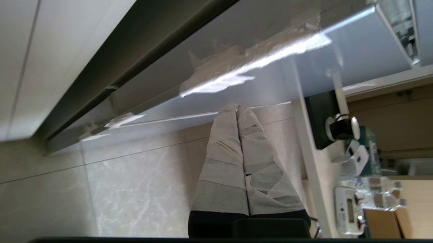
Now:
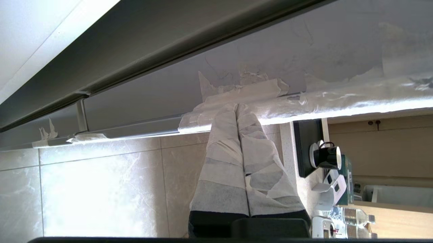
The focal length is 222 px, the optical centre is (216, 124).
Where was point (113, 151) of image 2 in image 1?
[144, 147]
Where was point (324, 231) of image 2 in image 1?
[348, 200]
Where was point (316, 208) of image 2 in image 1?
[339, 179]
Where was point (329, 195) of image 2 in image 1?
[351, 167]
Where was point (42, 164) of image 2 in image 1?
[86, 163]
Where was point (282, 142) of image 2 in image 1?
[296, 122]
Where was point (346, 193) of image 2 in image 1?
[369, 163]
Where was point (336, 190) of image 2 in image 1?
[358, 161]
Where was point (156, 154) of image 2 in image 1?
[182, 147]
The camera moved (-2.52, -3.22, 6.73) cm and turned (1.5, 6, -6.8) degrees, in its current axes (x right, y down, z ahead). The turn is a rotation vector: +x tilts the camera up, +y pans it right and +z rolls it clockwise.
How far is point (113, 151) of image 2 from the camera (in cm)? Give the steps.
Same point in image 1: (144, 147)
Lens distortion: small
With the camera's turn undone = (144, 147) rotated by (-1.5, -6, 6.8) degrees = (114, 143)
Disparity in y = 143 - 151 = -8 px, too small to triangulate
Depth by eye ≈ 117.3 cm
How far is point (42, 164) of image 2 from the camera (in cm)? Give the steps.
Same point in image 1: (86, 163)
Lens distortion: small
With the camera's turn undone = (86, 163) rotated by (-1.5, -6, 6.8) degrees = (48, 154)
Disparity in y = 154 - 164 = -10 px
Pixels from centre = 154 - 124 = 30 px
Depth = (focal length × move down - pixels from centre × move ahead) / disparity = (222 × (-3.22) - 30 × 6.73) / (-10) = (-714.84 - 201.9) / (-10) = -916.74 / (-10) = 91.7 cm
